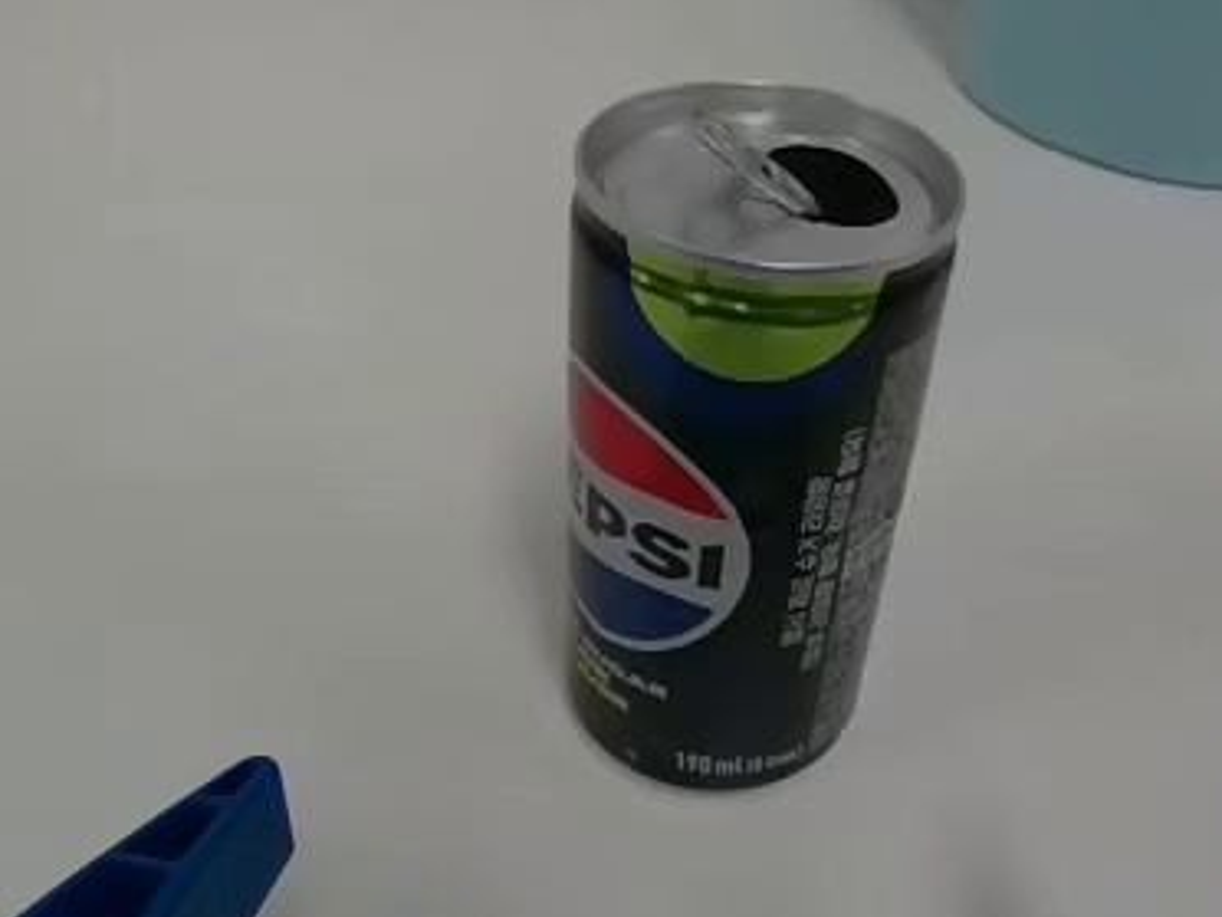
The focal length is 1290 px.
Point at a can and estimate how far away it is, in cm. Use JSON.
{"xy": [753, 330], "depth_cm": 15.7}
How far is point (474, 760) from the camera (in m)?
0.211
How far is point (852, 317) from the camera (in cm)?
15.9
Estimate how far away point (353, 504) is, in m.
0.257
